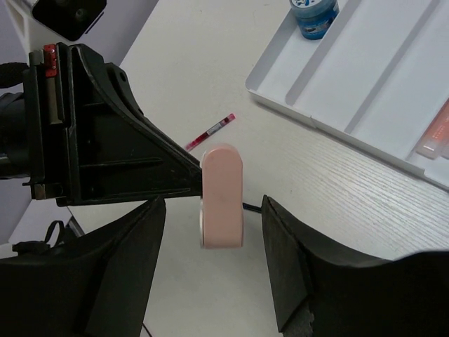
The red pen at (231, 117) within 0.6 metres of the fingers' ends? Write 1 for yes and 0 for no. 1
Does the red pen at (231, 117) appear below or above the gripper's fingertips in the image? above
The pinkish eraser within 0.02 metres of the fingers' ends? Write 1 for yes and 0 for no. 1
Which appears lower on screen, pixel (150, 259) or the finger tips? pixel (150, 259)
